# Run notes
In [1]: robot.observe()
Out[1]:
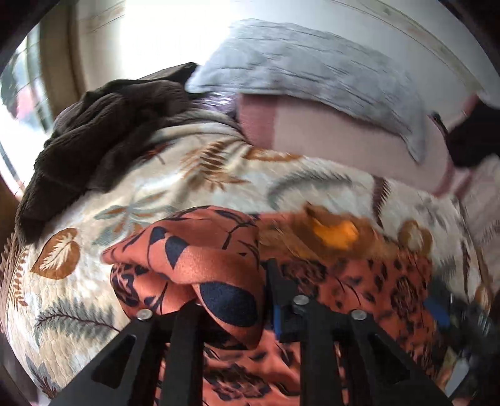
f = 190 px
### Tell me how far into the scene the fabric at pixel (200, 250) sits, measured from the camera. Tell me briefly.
Maybe 0.081 meters.

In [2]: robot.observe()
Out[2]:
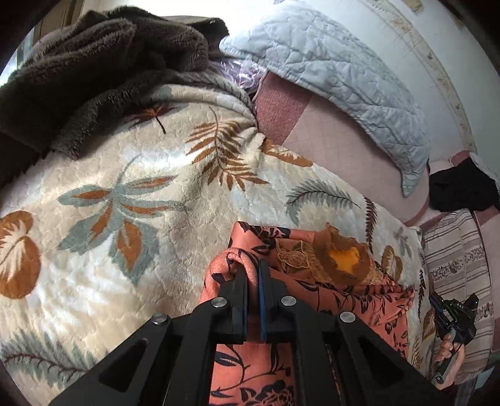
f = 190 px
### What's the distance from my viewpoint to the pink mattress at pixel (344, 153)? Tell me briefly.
0.421 meters, roughly.

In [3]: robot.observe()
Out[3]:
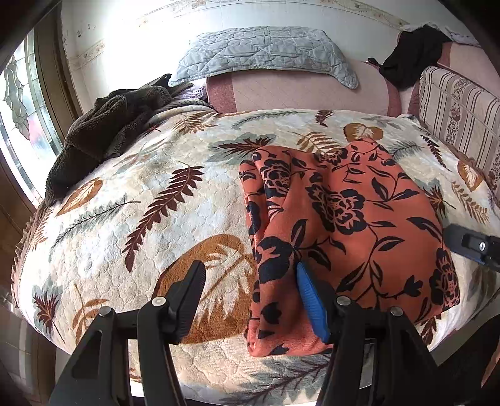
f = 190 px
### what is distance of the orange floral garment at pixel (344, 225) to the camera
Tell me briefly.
The depth is 0.163 meters.

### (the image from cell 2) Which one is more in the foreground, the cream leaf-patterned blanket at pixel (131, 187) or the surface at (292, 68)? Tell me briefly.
Should be the cream leaf-patterned blanket at pixel (131, 187).

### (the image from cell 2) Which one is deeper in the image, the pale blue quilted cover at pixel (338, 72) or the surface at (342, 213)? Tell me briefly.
Looks like the surface at (342, 213).

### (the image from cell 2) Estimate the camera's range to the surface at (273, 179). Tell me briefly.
That's 0.326 meters.

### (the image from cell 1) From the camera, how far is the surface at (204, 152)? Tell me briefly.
Looks like 0.384 meters.

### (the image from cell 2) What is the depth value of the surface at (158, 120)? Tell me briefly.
I'd say 0.254 meters.

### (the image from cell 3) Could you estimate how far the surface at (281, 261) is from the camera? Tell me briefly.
Looks like 0.114 meters.

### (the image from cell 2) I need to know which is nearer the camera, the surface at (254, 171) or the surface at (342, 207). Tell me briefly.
The closer one is the surface at (254, 171).

